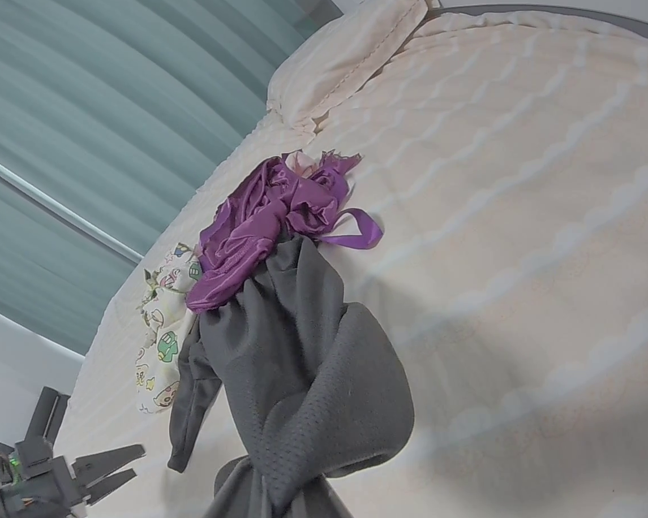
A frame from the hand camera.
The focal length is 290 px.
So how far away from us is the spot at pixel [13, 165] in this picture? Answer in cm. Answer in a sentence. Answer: Measured from the camera, the spot at pixel [13, 165] is 114.7 cm away.
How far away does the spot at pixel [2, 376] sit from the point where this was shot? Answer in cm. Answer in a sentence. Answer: The spot at pixel [2, 376] sits 150.0 cm from the camera.
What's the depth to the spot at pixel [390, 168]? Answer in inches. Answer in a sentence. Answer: The camera is separated from the spot at pixel [390, 168] by 14.0 in.
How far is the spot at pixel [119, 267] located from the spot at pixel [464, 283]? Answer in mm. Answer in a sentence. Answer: The segment joining the spot at pixel [119, 267] and the spot at pixel [464, 283] has a length of 2195 mm.
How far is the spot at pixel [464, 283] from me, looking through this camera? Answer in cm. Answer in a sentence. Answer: The spot at pixel [464, 283] sits 21.0 cm from the camera.
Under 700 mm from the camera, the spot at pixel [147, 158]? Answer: No.
